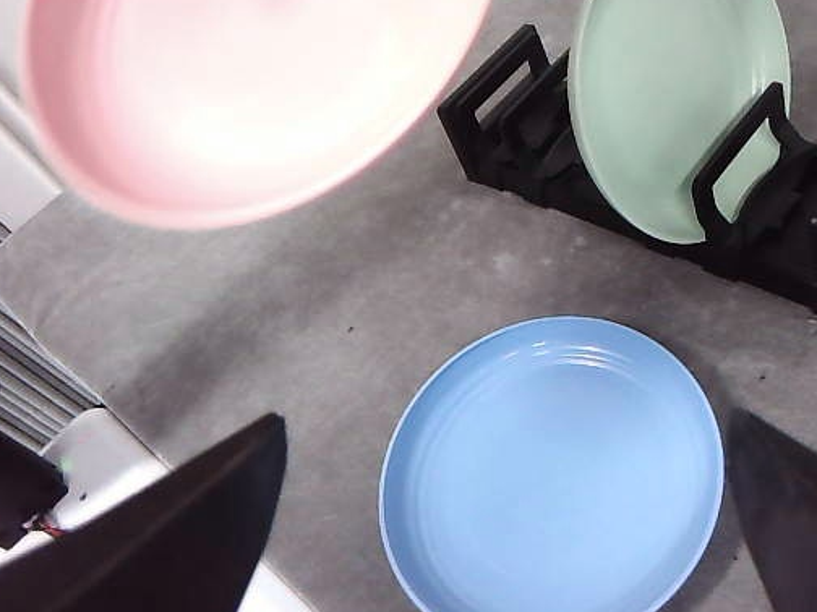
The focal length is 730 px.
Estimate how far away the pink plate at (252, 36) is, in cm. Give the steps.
True size ≈ 18.8 cm
Edge pixels: (18, 51), (466, 51)
Size in pixels = 466 - 18 = 448 px
Distance = focal length * true size / size in pixels = 730 * 18.8 / 448 = 30.6 cm
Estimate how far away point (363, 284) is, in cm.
59.3
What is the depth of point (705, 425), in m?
0.407
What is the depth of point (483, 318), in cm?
53.1
